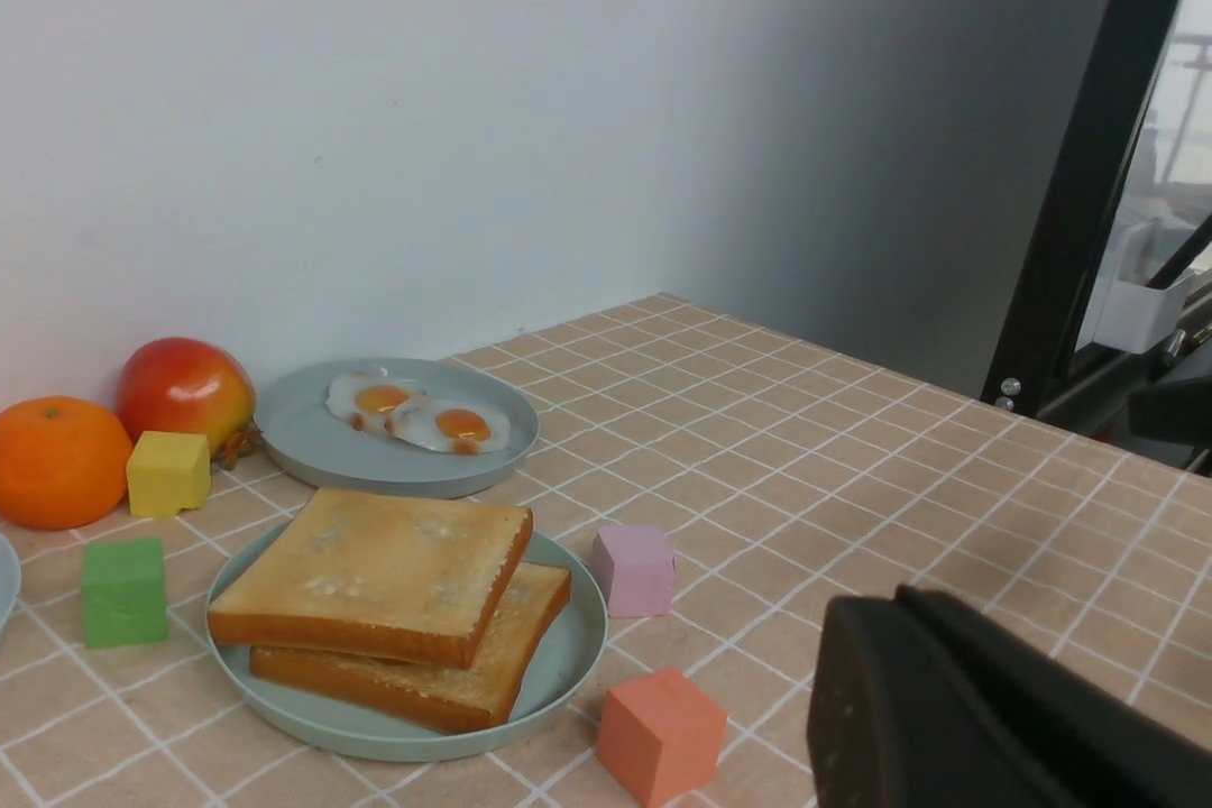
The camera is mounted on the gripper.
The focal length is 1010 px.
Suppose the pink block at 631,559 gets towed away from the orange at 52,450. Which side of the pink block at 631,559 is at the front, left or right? right
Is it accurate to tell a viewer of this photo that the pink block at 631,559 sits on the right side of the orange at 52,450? yes
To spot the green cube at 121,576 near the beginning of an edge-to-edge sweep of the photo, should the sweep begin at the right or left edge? left
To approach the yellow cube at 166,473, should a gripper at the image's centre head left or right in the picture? left
